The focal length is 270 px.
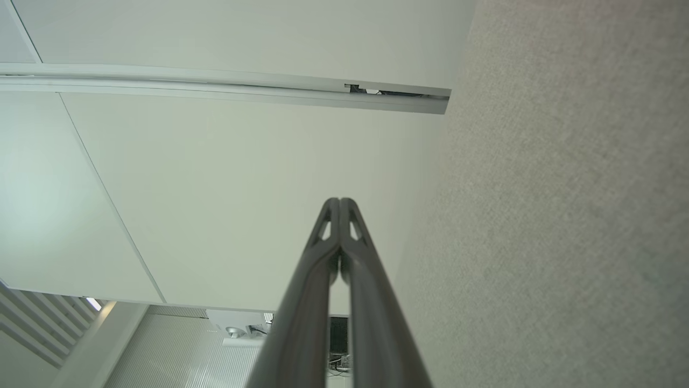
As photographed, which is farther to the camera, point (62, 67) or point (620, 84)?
point (62, 67)

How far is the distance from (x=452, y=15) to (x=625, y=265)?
588 millimetres

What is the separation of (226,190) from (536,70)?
32.66 inches

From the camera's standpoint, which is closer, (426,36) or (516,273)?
(516,273)

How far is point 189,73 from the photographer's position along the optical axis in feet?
2.083

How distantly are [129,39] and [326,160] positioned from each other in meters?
0.544

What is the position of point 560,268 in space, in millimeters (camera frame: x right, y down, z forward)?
(130, 47, 155)

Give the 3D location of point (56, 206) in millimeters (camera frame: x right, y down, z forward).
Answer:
(-1011, 56, 887)

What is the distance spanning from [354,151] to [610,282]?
25.18 inches

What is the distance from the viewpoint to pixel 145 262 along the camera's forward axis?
105.3 centimetres

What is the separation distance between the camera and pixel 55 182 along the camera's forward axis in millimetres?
832

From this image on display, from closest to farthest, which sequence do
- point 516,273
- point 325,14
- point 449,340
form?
point 516,273
point 449,340
point 325,14

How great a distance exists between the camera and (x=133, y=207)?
887 millimetres

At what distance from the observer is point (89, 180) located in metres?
0.821

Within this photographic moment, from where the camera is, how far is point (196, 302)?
1188 millimetres

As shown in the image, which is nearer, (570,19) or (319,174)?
(570,19)

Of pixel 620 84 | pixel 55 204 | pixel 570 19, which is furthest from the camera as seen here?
pixel 55 204

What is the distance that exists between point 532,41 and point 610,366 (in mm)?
209

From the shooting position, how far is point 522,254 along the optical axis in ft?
0.612

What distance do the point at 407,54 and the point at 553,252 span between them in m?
0.549

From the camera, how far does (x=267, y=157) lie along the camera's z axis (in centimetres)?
76.3

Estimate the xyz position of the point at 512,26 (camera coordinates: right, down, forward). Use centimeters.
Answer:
(14.2, -13.9, 21.8)

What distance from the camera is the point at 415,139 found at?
2.323 feet
